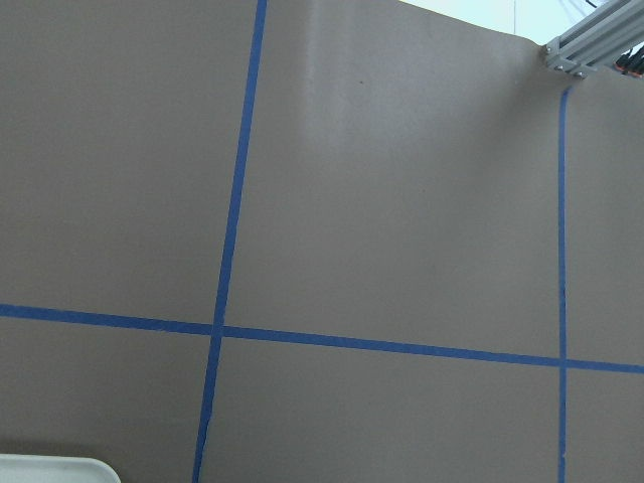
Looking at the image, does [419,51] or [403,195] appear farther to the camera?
[419,51]

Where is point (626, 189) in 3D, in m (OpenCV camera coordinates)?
(0.403, -0.073, 0.620)

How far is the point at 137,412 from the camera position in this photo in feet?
1.339

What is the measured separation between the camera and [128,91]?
1.463ft

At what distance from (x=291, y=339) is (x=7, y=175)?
0.958 ft

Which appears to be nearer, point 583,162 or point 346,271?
point 346,271

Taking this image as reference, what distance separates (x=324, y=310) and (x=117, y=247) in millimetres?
204

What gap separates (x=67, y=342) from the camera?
0.400 m

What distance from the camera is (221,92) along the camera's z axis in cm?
47.3

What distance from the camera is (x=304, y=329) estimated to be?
463 millimetres

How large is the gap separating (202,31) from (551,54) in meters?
0.428

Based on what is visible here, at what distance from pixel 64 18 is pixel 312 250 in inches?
12.64

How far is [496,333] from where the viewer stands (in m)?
0.527

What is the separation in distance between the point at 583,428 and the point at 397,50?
19.28 inches

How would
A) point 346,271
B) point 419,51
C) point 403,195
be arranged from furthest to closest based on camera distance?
point 419,51 → point 403,195 → point 346,271

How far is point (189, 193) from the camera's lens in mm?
449

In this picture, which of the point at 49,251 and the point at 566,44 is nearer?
the point at 49,251

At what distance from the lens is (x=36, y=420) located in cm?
38.5

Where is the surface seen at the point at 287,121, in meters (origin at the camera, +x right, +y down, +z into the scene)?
(-0.037, -0.129, 0.490)

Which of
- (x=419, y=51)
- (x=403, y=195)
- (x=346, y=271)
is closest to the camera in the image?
(x=346, y=271)

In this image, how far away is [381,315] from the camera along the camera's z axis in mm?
490

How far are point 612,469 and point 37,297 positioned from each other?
0.641 m

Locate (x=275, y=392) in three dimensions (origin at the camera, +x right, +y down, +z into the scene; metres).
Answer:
(-0.045, 0.141, 0.445)
